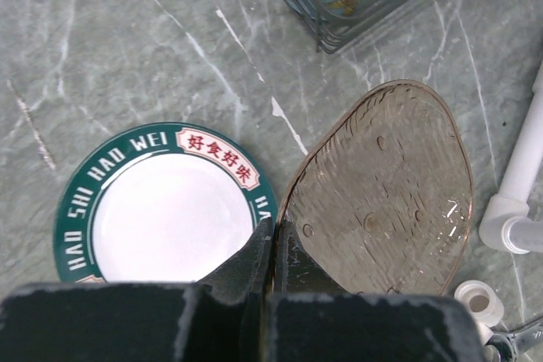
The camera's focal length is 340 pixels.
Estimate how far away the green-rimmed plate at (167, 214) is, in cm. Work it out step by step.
Real size ~ 19.1 cm
Edge pixels: (59, 202), (275, 201)
Apparent size = sqrt((275 - 59)**2 + (202 - 201)**2) = 216 px
Distance = focal length * real size / apparent size = 340 * 19.1 / 216 = 30.1 cm
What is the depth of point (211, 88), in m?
0.342
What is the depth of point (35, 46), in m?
0.341
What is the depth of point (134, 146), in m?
0.306
